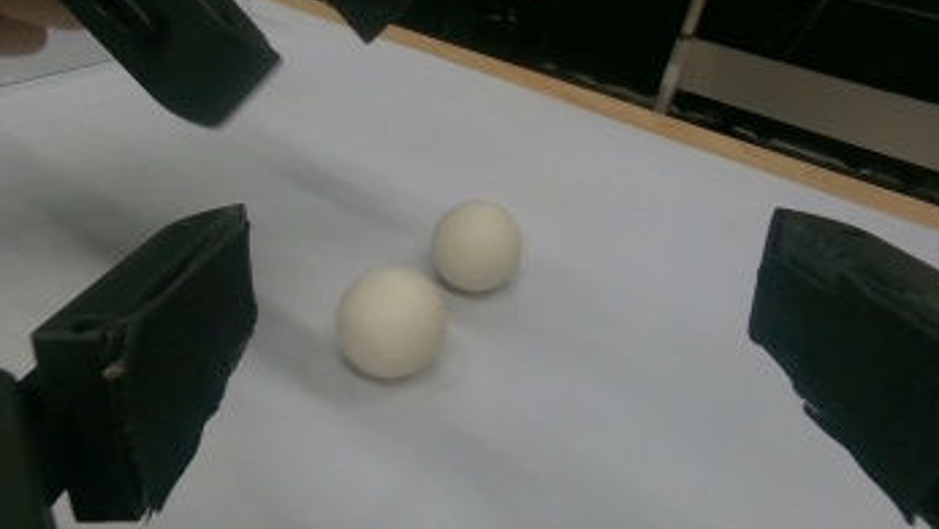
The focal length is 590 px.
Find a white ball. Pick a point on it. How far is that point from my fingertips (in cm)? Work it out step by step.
Where the fingertips would meet: pixel (488, 237), depth ~ 11.2 cm
White ball: pixel (476, 245), depth ~ 24.4 cm
Ahead = object depth - fingertip depth = 24.4 - 11.2 = 13.2 cm
Right of the fingertips ~ 0.6 cm
Down from the fingertips ~ 1.1 cm
Total distance = sqrt(ahead**2 + right**2 + down**2) = sqrt(13.2**2 + 0.6**2 + 1.1**2) = 13.3 cm
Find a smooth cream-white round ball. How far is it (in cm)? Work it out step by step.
Pixel: (392, 310)
Edges: (390, 267), (390, 375)
Size in the image = 375 - 267 = 108 px
Actual size ~ 3.7 cm
Depth = focal length * actual size / size in the image = 590 * 3.7 / 108 = 20.2 cm
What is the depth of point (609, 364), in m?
0.238
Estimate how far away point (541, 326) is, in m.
0.252
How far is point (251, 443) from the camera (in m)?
0.190
